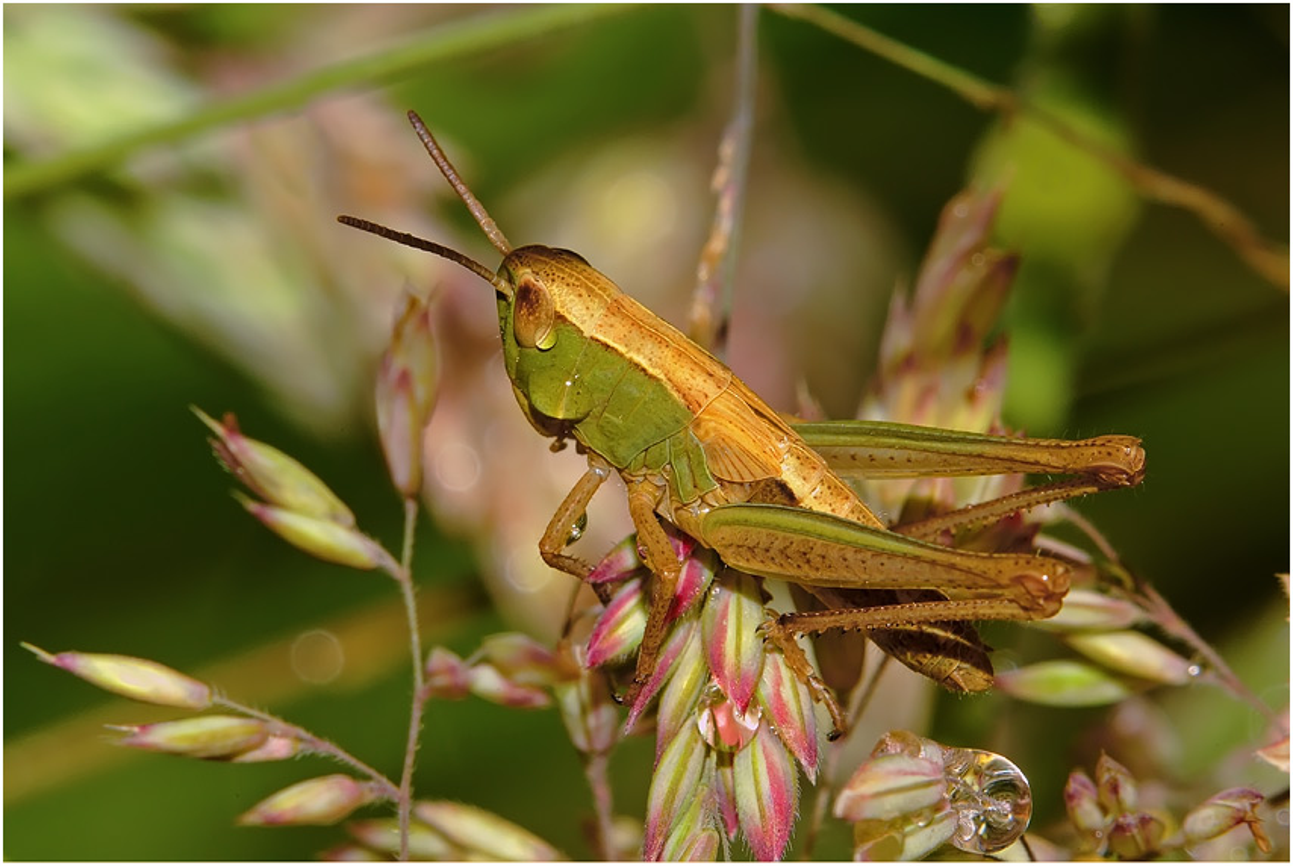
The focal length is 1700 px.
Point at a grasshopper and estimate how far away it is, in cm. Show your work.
Location: (762, 470)
Opposite edges: (344, 221), (1046, 615)
Span in pixels = sqrt((1046 - 344)**2 + (615 - 221)**2) = 805 px
Actual span ~ 1.8 cm
Distance from the camera = focal length * actual span / span in pixels = 1700 * 1.8 / 805 = 3.8 cm
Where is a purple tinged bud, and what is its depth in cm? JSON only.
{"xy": [408, 394], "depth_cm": 3.6}
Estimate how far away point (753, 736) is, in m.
0.03
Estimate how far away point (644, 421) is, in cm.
3.9
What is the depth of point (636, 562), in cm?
3.5
